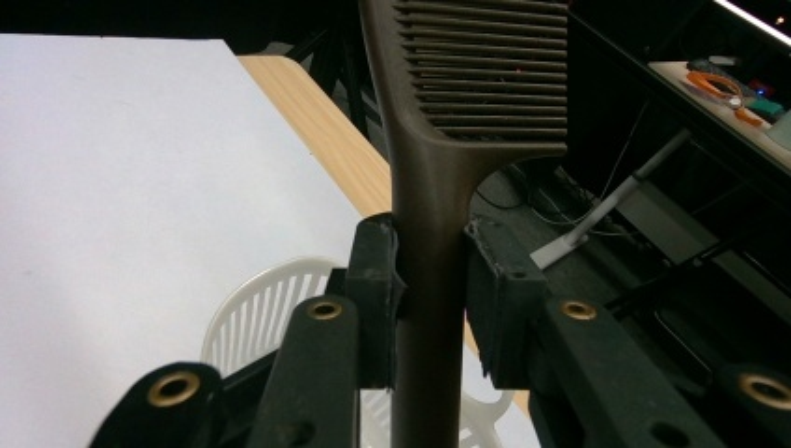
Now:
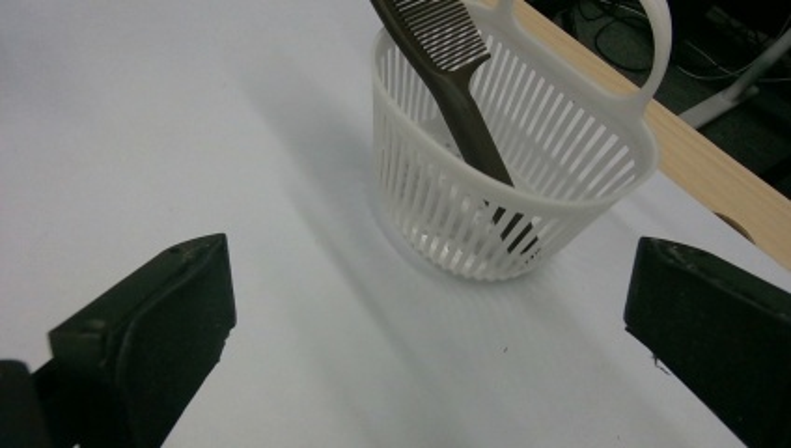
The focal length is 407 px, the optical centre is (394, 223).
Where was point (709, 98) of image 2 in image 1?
[555, 240]
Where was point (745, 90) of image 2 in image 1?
[580, 238]
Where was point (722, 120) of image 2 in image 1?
[564, 260]
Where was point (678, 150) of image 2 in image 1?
hidden
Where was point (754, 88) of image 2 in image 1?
[586, 237]
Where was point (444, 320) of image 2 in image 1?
out of view
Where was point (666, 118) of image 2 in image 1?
hidden
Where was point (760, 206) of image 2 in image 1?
hidden
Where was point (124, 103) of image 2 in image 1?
out of view
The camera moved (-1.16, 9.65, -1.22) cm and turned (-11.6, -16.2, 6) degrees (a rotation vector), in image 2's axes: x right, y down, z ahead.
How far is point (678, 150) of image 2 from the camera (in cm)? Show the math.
Match in image 1: hidden, so can't triangulate
Estimated depth ≈ 33.8 cm
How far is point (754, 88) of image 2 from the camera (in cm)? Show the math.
Match in image 1: (586, 237)
Lens distortion: small
With the camera's turn undone = (586, 237) rotated by (11.6, 16.2, -6) degrees = (756, 116)
Shift in y = 116 - 88 = 28 px
Pixels from centre = 116 - 223 = -107 px
Depth = (focal length × move down - pixels from centre × move ahead) / shift = (407 × 9.65 - (-107) × (-1.22)) / 28 = (3927.55 - 130.54) / 28 = 3797.01 / 28 = 135.6 cm
